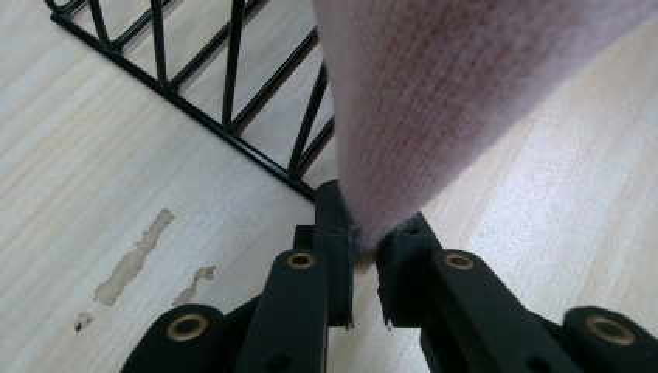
rack pixel: x=233, y=86
the surface at x=637, y=210 distance from lens: 14 centimetres.
distance from camera to the surface at x=33, y=261: 12 centimetres.
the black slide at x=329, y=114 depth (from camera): No black slide visible.
